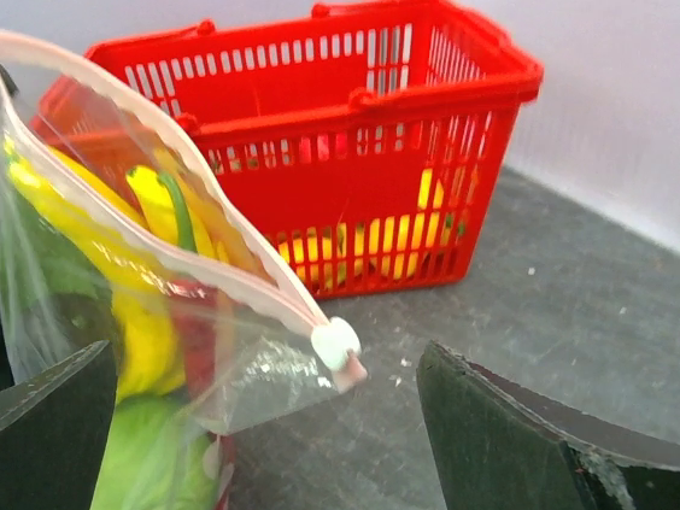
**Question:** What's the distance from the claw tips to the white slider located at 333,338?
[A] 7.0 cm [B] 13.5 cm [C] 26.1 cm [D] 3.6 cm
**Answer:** D

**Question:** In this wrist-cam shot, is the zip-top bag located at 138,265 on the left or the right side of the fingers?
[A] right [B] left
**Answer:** B

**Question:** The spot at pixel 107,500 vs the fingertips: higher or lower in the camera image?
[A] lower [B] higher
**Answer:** A

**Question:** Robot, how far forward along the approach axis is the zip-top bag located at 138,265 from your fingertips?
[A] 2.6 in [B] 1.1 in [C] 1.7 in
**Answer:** A

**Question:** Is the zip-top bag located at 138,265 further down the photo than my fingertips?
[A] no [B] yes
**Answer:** A

